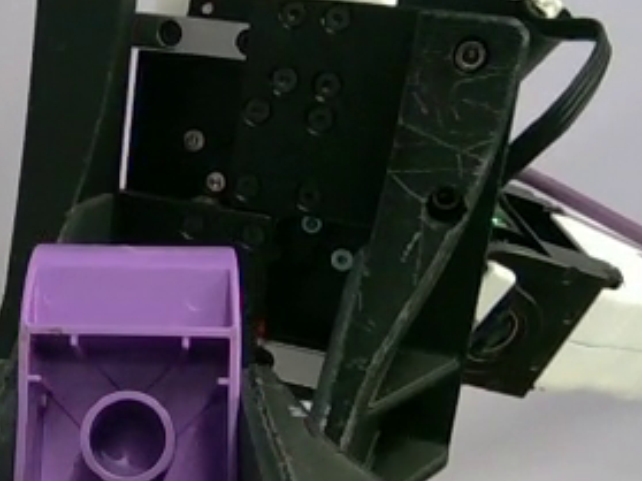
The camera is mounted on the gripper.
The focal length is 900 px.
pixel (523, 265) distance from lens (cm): 30.3
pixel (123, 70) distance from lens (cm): 19.9
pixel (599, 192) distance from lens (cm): 73.7
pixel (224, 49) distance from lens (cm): 21.1
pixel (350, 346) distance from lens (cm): 17.3
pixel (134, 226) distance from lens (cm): 20.8
